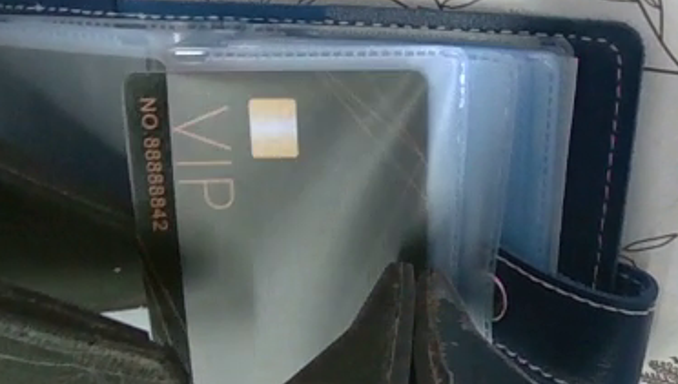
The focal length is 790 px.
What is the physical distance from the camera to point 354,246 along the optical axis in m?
0.147

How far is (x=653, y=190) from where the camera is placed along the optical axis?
0.436ft

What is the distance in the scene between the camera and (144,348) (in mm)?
137

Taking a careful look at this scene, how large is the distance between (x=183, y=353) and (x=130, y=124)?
0.046 metres

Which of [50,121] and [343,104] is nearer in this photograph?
[343,104]

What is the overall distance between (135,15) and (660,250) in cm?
11.2

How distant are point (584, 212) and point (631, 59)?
28 millimetres

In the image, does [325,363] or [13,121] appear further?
[13,121]

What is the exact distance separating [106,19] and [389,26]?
0.060m

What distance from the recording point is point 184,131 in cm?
14.3

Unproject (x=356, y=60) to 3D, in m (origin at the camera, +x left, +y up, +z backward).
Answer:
(-0.003, 0.023, -0.137)

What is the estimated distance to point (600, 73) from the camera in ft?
0.422

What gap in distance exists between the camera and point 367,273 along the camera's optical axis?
5.85 inches

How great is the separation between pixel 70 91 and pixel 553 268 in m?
0.106

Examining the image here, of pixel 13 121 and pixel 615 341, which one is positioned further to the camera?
pixel 13 121

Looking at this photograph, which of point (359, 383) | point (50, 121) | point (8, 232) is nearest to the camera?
point (359, 383)

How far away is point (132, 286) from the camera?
16.0 centimetres

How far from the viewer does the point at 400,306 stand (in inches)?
4.70

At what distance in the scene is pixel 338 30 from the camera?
0.490ft

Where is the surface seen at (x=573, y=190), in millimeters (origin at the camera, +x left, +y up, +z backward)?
(-41, 0, -135)

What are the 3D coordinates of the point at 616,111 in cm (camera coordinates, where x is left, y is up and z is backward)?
(-4.7, 1.4, -12.9)

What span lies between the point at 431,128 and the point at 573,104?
0.081 feet

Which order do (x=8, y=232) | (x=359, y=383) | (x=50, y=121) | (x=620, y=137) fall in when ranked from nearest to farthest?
1. (x=359, y=383)
2. (x=620, y=137)
3. (x=8, y=232)
4. (x=50, y=121)
